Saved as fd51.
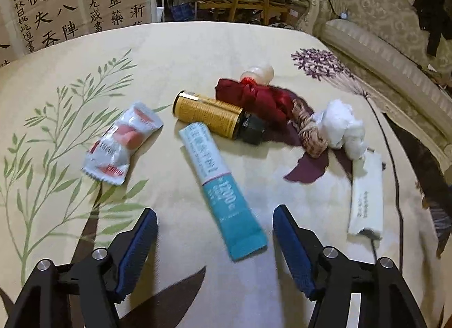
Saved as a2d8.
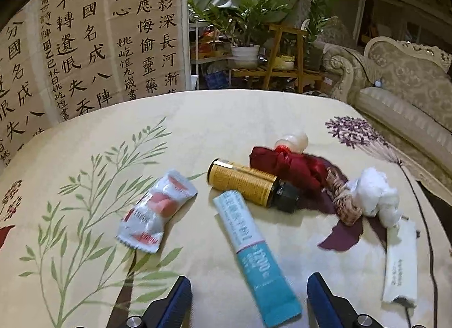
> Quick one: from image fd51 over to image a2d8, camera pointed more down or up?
up
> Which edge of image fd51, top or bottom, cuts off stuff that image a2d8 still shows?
top
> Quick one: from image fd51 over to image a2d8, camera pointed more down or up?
up
